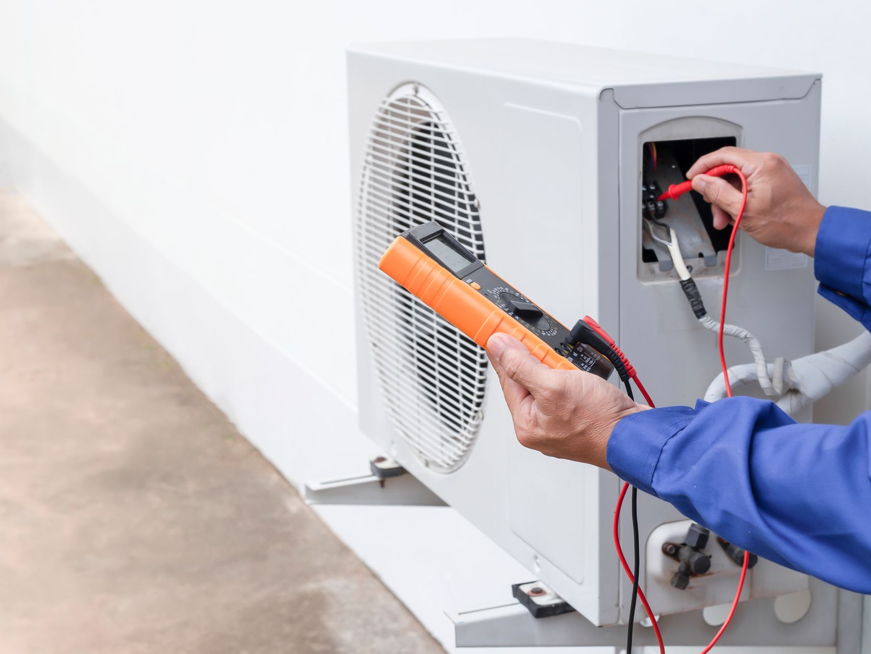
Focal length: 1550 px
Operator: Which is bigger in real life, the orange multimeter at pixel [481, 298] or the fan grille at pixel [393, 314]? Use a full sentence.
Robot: Out of the orange multimeter at pixel [481, 298] and the fan grille at pixel [393, 314], the one that is bigger in person is the fan grille.
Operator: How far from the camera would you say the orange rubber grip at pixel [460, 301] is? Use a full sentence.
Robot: The distance from the camera to the orange rubber grip at pixel [460, 301] comes out to 127 centimetres.
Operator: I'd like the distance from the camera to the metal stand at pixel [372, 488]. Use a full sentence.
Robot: The range from the camera to the metal stand at pixel [372, 488] is 181 centimetres.
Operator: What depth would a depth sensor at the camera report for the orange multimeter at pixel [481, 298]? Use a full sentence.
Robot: In this image, the depth of the orange multimeter at pixel [481, 298] is roughly 127 centimetres.
